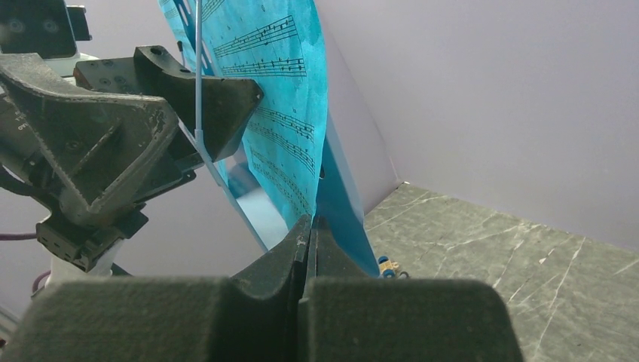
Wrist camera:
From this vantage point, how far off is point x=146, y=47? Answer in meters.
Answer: The camera is separated from point x=146, y=47 by 0.239 m.
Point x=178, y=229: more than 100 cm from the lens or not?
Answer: No.
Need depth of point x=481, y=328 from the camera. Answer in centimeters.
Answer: Looking through the camera, point x=481, y=328 is about 3.0 cm away.
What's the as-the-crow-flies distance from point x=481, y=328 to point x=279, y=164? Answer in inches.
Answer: The straight-line distance between point x=481, y=328 and point x=279, y=164 is 6.7 in.
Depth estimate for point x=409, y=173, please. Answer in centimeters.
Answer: The estimated depth of point x=409, y=173 from the camera is 106.2 cm.
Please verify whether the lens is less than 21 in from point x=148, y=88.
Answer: Yes.
